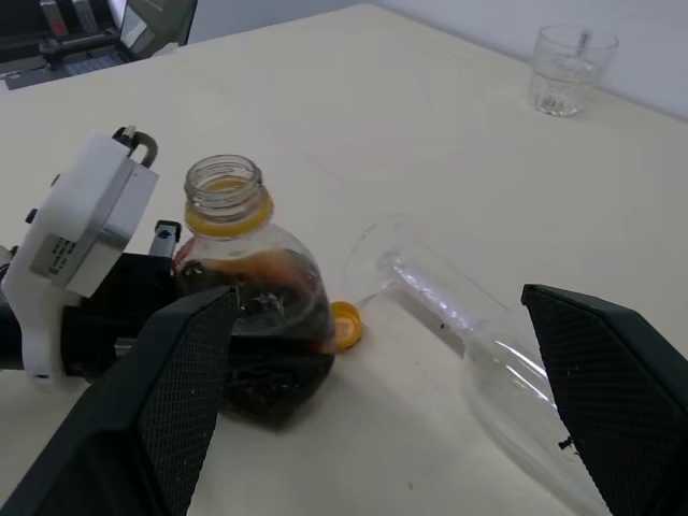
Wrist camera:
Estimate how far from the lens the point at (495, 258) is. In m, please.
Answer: Estimated at 0.332 m.
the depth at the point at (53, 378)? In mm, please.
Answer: About 161 mm from the camera.
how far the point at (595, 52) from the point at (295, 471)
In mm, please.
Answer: Best guess: 499 mm.
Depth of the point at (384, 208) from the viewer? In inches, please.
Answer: 14.7 in or so.
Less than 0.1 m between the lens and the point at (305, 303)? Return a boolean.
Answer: false
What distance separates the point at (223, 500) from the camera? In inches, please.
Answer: I'd estimate 8.3 in.
